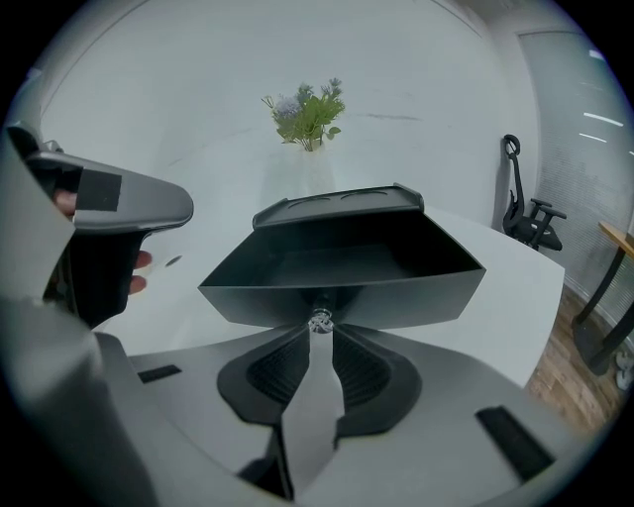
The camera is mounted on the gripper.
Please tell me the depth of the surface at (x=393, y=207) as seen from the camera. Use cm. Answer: Approx. 16.3 centimetres.
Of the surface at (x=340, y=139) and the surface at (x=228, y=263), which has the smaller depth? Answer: The surface at (x=228, y=263).
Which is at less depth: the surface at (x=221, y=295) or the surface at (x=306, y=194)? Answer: The surface at (x=221, y=295).
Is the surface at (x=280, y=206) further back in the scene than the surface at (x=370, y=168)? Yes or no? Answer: No.
